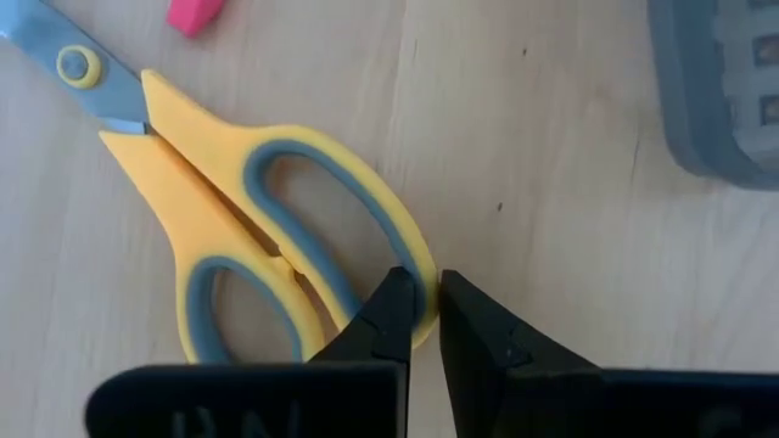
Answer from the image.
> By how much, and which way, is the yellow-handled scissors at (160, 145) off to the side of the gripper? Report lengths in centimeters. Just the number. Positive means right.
-7.5
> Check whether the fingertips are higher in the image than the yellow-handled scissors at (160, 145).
no
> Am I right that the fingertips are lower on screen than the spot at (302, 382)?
no
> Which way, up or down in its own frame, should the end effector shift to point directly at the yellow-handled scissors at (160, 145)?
up
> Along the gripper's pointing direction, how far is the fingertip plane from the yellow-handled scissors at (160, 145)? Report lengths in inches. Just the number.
0.5
